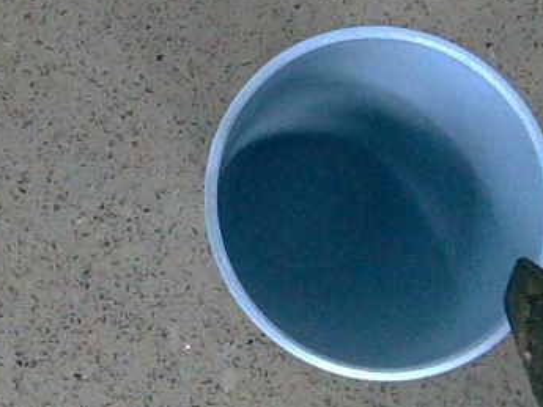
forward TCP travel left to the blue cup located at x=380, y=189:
12.0 centimetres
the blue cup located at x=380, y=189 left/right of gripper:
Right
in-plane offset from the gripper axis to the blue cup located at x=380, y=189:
Right 6.7 centimetres, down 6.2 centimetres
